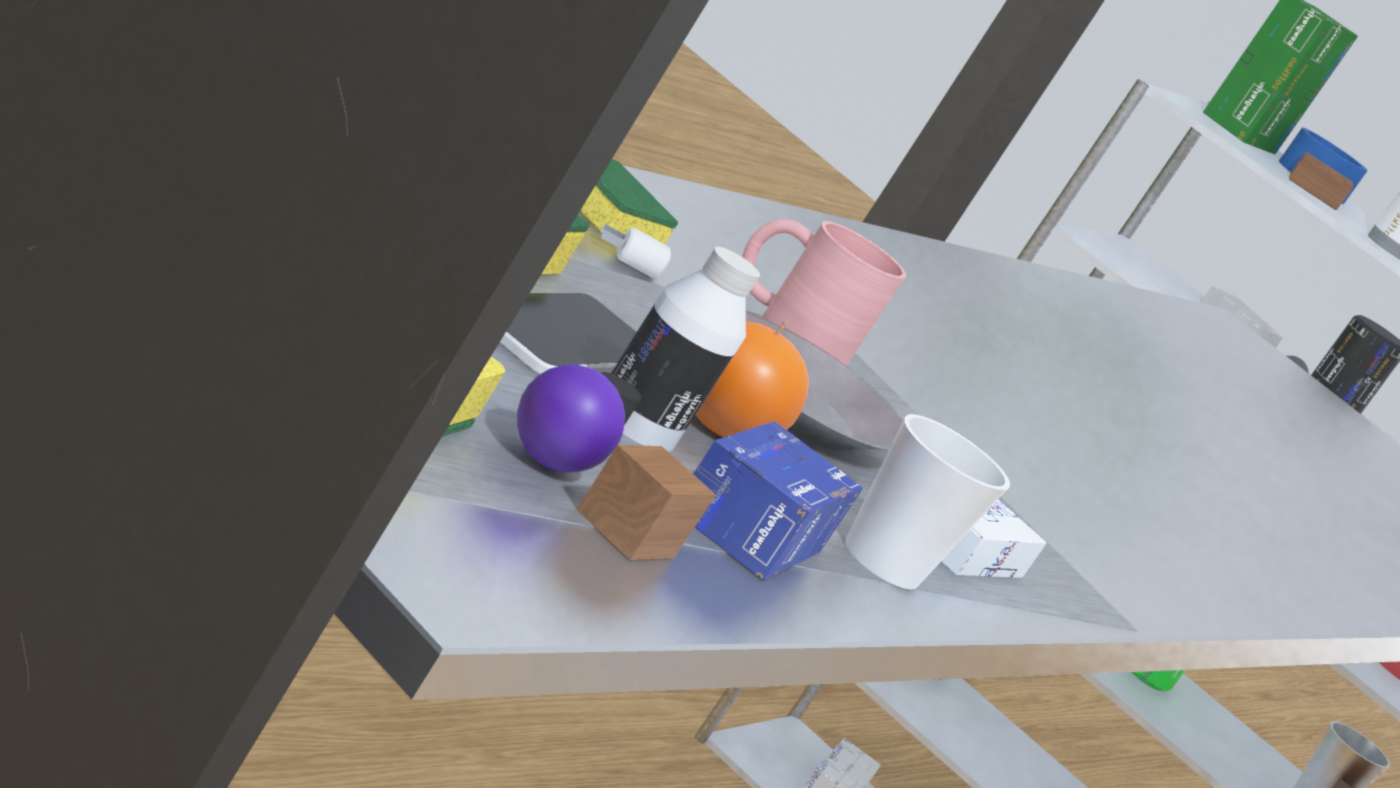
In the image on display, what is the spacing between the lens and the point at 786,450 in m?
1.47

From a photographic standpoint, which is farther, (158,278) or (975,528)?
(975,528)

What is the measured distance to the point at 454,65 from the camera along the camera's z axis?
996 millimetres

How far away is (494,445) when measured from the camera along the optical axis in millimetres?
1367

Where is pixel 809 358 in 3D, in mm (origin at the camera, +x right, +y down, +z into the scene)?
(74, -24, 1771)

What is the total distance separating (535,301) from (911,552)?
27.3cm

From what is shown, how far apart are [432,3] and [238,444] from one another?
7.59 inches

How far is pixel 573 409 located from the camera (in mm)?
1349

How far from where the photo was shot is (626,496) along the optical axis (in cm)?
133.7

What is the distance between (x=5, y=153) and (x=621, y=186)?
0.75m

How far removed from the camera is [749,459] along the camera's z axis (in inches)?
55.81

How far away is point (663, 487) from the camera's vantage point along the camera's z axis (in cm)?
132.5

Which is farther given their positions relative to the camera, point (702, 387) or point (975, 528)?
point (975, 528)

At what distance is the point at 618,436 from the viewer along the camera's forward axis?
4.490 ft

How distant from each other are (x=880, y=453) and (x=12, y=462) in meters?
0.74

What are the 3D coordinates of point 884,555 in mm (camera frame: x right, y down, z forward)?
(107, 93, 1518)

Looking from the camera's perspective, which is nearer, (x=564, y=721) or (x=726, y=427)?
(x=726, y=427)
